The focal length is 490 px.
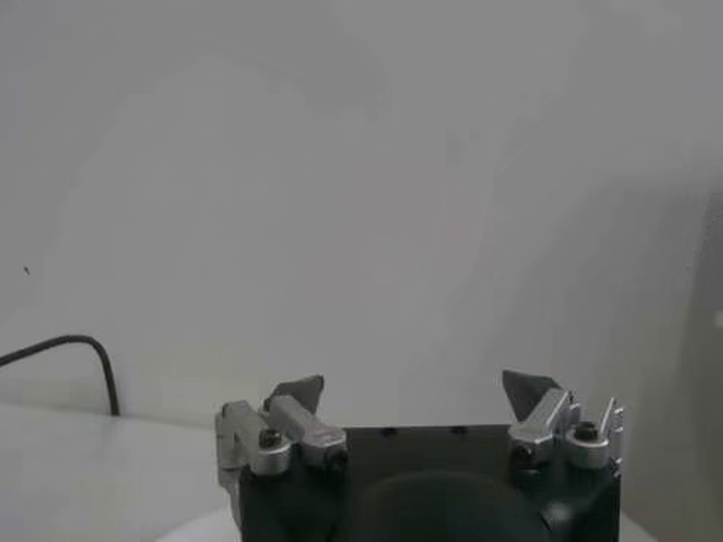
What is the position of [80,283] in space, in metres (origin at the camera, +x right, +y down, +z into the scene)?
(-0.279, 0.013, 0.511)

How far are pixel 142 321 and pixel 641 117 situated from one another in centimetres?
62.3

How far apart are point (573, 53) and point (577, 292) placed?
0.933 ft

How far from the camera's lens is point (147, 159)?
510mm

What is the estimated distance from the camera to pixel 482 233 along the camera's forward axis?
55.5 cm

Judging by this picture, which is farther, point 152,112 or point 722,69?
point 722,69

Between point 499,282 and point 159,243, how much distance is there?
0.371m

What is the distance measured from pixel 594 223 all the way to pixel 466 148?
18.5 centimetres

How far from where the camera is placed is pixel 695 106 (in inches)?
23.10

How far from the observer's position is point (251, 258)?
0.526 meters

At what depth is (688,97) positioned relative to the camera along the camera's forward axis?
585 millimetres

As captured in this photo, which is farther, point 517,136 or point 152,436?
point 517,136

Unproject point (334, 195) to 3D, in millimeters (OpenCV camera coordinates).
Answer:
(-28, -82, 533)

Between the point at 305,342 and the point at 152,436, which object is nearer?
the point at 152,436

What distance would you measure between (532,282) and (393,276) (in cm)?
16.7

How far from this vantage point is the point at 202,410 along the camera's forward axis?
1.734 feet

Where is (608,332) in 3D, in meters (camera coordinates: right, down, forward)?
(0.305, 0.075, 0.576)

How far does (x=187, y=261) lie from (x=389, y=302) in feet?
0.709

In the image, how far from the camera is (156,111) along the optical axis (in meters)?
0.508

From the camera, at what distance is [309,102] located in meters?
0.524

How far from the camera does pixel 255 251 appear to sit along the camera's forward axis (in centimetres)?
52.6
